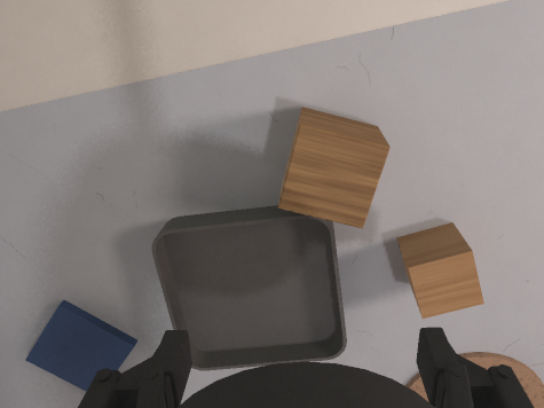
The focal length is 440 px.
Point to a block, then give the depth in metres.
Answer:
[333,167], 0.186 metres

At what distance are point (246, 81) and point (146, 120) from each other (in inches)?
2.21

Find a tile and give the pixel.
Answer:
(79, 346)

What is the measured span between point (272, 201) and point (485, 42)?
5.18 inches

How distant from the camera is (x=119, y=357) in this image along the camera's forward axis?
0.28 m

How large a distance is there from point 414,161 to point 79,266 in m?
0.20

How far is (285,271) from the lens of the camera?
0.25 m

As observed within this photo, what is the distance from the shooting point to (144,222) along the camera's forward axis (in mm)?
250

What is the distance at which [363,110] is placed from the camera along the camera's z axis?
8.43 inches

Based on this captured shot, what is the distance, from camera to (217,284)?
259 mm

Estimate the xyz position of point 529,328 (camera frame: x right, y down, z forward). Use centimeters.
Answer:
(15.4, 7.4, 25.6)

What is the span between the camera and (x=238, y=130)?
0.735ft

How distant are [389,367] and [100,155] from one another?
0.21m

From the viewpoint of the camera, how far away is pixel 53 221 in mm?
255

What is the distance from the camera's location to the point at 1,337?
0.29 metres

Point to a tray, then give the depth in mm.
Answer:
[252,287], 257 mm

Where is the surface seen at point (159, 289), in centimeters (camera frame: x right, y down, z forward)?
(-6.6, 5.0, 26.7)
